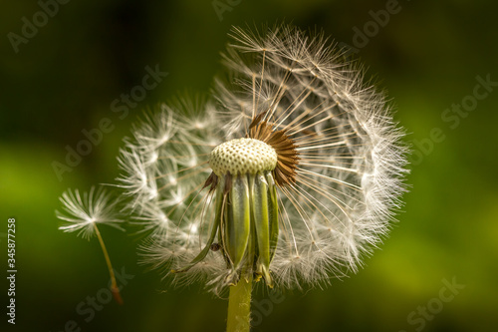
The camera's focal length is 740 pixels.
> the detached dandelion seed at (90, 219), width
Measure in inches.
0.3 in
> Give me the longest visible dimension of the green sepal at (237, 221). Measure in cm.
1.3 cm
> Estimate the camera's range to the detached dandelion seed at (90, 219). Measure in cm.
11.7 cm
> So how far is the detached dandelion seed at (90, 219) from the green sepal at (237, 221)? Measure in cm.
2.7 cm
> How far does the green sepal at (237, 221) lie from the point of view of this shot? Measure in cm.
10.4 cm
